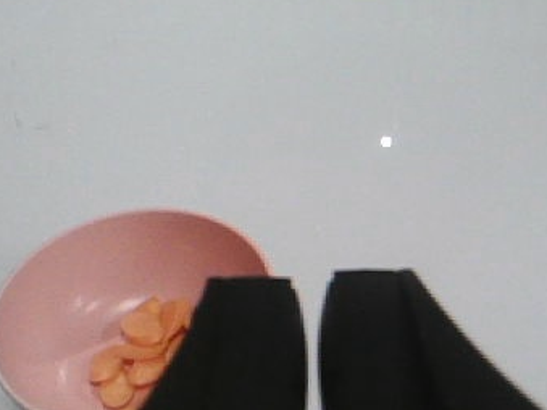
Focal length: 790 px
line length the surface at <178, 42> to the surface at <242, 228> (inches): 10
line length the surface at <113, 15> to the surface at <252, 75> (inches): 7
line length the surface at <279, 207> to the surface at <404, 162> (inches): 4
lens-to-surface at <178, 42> distance (inches): 27
